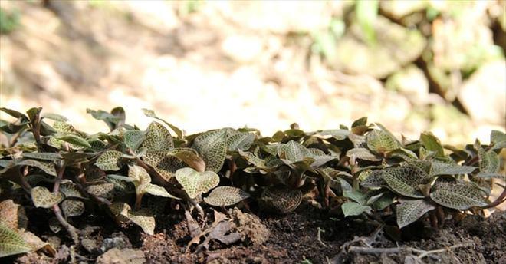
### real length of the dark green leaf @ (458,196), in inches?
1.5

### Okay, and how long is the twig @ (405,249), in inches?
3.4

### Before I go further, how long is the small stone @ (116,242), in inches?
0.8

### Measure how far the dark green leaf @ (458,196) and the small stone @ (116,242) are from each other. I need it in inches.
9.5

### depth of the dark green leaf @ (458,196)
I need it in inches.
24.6

